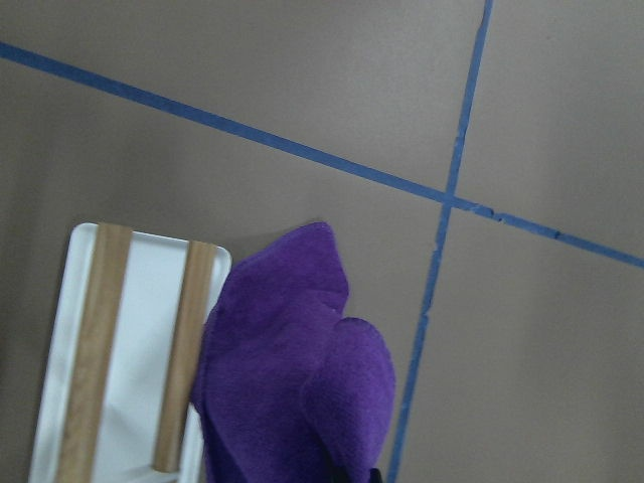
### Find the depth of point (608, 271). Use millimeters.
I'd say 481 millimeters.

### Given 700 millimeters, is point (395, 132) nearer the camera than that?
yes

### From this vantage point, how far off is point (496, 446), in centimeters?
I'd say 43.6 centimeters.

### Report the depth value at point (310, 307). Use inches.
I'd say 13.9 inches.

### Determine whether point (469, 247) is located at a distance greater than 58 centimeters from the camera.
no

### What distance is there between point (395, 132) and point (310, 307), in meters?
I get 0.169 meters.

